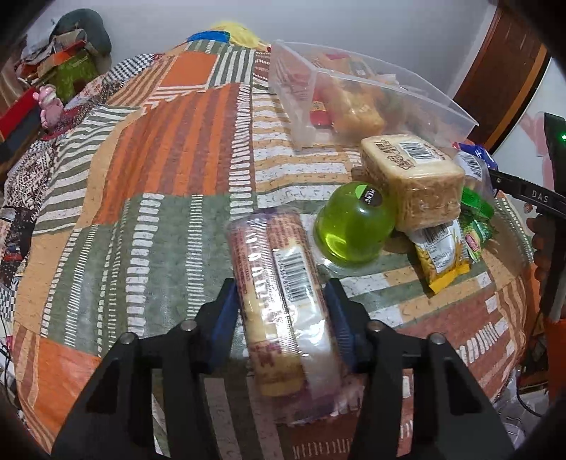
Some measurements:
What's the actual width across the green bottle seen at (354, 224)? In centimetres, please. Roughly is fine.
4 cm
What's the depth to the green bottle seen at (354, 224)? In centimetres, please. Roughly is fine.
11 cm
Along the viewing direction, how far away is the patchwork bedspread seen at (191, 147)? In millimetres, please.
179 mm
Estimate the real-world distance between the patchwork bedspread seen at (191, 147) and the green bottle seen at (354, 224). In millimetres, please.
157 mm
